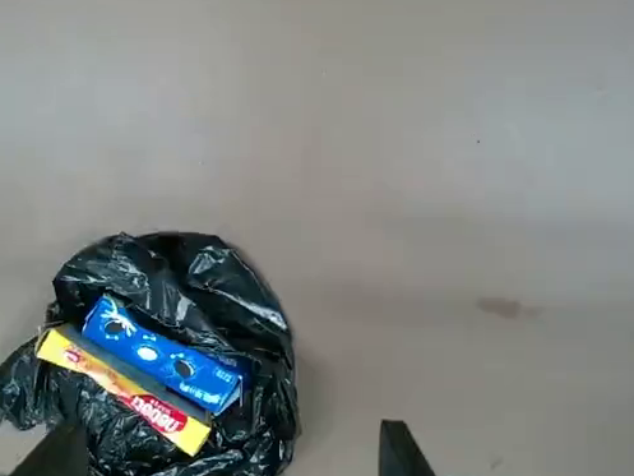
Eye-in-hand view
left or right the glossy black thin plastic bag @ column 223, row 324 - left
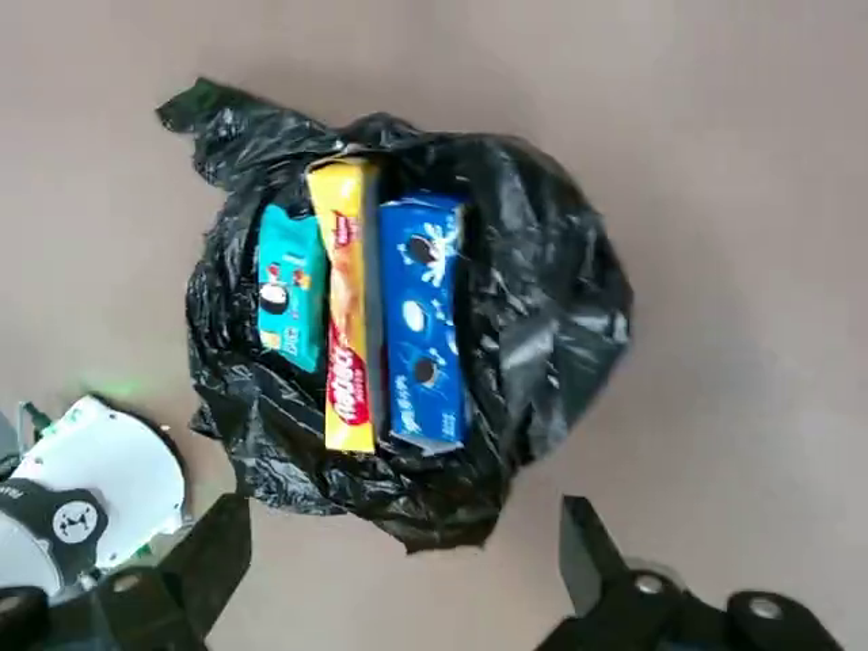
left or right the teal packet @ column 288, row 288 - left
